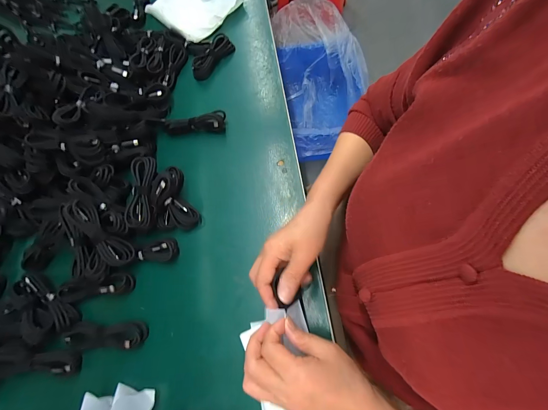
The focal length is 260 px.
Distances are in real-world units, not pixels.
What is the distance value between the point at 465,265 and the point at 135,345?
39.7 centimetres

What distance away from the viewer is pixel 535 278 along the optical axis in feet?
0.486

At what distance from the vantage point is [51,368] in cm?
34.3

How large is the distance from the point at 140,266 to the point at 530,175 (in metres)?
0.445

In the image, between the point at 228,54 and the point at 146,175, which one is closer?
the point at 146,175

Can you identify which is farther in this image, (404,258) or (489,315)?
(404,258)

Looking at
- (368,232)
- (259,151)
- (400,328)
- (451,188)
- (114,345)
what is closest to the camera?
(451,188)

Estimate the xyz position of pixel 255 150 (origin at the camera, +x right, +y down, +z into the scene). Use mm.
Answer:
(-33, -98, 459)

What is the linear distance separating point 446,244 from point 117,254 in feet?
1.323

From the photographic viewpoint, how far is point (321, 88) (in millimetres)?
1467

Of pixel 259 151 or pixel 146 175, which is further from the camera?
pixel 259 151

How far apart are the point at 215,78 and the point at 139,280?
1.332 feet

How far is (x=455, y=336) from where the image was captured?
17.6cm

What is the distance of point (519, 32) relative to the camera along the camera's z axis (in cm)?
16.9

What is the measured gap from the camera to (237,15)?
0.596 meters

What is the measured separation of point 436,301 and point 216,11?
682 millimetres

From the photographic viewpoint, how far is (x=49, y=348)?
352mm

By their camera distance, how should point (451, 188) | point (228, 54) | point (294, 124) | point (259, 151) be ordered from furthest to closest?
1. point (294, 124)
2. point (228, 54)
3. point (259, 151)
4. point (451, 188)

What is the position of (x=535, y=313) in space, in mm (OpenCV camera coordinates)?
(146, 61, 144)

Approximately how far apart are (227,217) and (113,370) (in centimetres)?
26.4

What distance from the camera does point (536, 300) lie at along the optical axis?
0.145 metres

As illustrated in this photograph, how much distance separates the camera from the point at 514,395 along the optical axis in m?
0.152

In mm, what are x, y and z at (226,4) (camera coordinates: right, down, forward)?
(-108, -454, 586)
